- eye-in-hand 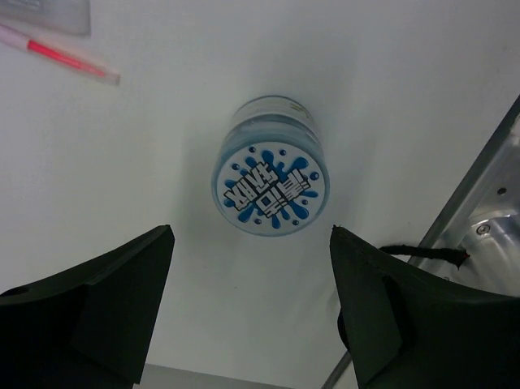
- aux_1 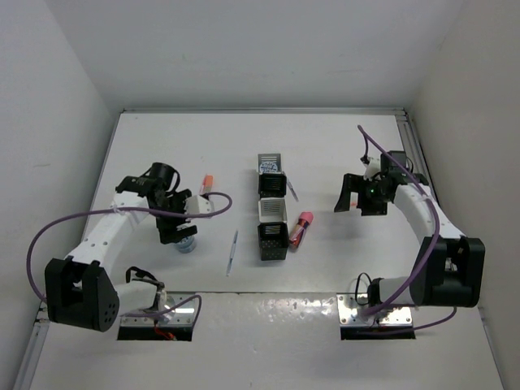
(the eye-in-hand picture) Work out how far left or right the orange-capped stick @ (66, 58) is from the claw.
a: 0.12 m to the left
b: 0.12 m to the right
a

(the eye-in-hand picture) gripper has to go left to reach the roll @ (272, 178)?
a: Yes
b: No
b

